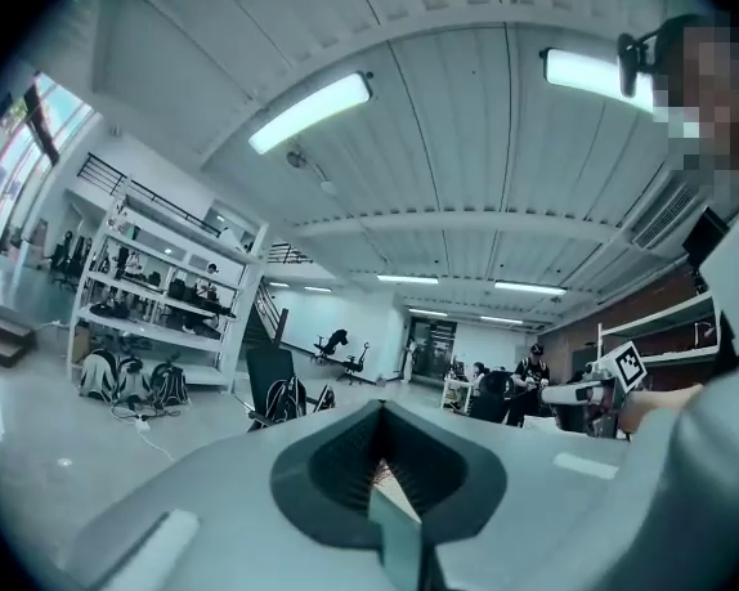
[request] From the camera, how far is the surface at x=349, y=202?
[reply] 2.57 metres.
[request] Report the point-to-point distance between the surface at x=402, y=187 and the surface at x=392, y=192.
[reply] 0.16 metres.
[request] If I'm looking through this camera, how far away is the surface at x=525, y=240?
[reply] 2.14 metres.
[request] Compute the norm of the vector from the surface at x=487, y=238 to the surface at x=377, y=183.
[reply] 1.68 metres.
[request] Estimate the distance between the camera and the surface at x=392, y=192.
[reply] 2.18 metres.
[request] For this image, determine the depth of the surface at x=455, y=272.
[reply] 3.77 metres.
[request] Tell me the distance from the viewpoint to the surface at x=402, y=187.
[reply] 2.06 metres.
